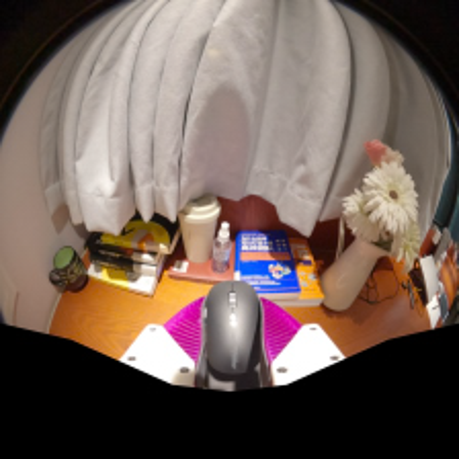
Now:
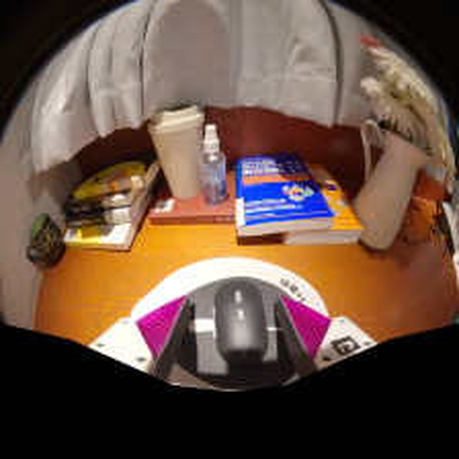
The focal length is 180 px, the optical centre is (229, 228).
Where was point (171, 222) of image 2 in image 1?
[185, 280]
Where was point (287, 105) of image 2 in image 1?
[282, 213]
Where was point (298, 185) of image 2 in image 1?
[280, 264]
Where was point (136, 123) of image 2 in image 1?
[173, 217]
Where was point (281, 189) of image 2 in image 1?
[268, 267]
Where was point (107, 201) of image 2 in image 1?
[136, 257]
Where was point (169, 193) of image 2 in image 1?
[184, 256]
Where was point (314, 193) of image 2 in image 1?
[291, 272]
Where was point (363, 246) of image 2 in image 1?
[324, 309]
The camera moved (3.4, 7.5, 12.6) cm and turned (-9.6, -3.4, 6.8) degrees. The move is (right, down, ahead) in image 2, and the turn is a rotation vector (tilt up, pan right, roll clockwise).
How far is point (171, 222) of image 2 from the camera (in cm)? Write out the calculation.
Same point in image 1: (185, 280)
Lens distortion: small
With the camera's turn undone = (185, 280) rotated by (9.6, 3.4, -6.8) degrees = (202, 252)
Parallax in x = 202 − 171 = 31 px
Pixels from centre = 202 − 229 = -27 px
Depth = (focal length × move right − pixels from centre × move ahead) / parallax = (180 × 3.4 − (-27) × 12.6) / 31 = (612 − (-340.2)) / 31 = 952.2 / 31 = 30.7 cm
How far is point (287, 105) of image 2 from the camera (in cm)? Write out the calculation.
Same point in image 1: (282, 213)
Lens distortion: too large to triangulate
Estimated depth ≈ 19.5 cm
